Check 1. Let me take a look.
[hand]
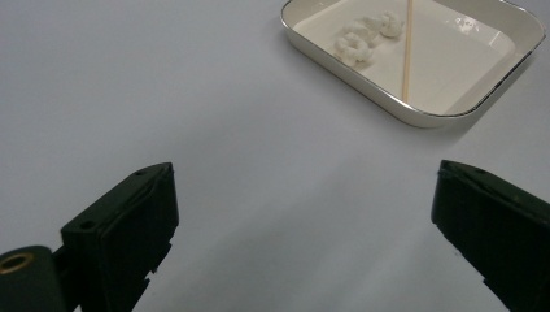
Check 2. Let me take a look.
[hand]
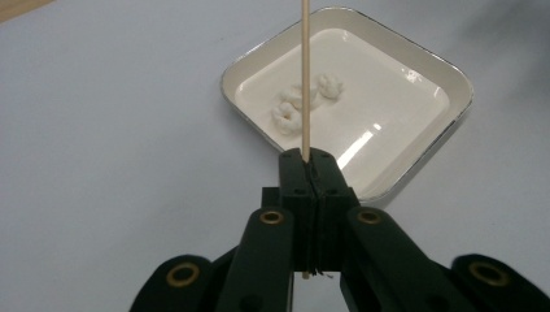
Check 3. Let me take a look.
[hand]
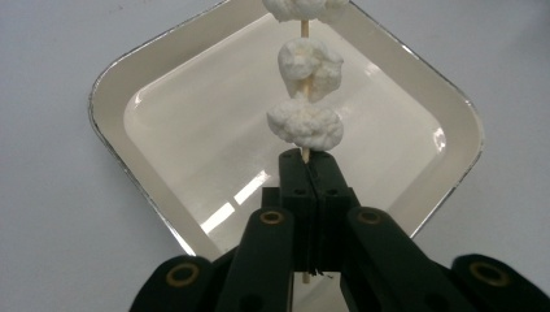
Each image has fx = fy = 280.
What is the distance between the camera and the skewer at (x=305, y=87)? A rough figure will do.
11 cm

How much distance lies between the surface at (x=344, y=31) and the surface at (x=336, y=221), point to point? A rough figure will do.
13 cm

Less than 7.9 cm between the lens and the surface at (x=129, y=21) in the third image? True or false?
false

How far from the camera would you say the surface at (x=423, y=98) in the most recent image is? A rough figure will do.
16 cm

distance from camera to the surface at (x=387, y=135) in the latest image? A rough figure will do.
15 cm

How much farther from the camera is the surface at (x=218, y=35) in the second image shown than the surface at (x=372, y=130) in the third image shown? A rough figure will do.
12 cm

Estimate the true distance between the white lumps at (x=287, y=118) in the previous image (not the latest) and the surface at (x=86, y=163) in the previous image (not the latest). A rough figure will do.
15 cm

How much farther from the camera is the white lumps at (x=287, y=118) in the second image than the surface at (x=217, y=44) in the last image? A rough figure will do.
4 cm

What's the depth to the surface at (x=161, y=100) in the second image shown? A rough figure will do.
23 cm

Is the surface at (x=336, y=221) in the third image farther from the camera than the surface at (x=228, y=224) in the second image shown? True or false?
false

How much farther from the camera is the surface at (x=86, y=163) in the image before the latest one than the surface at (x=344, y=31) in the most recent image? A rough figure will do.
3 cm

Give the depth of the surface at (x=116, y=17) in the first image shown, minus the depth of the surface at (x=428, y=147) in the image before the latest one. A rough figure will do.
5 cm

